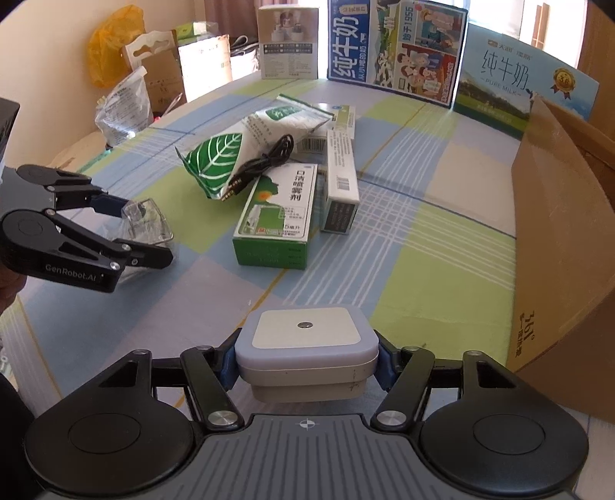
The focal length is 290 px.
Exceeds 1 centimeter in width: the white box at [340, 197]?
Yes.

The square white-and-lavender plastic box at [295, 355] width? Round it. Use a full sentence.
The square white-and-lavender plastic box at [295, 355] is roughly 5 centimeters across.

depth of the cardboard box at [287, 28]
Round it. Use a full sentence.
Seen from the camera, the cardboard box at [287, 28] lies at a depth of 46 centimeters.

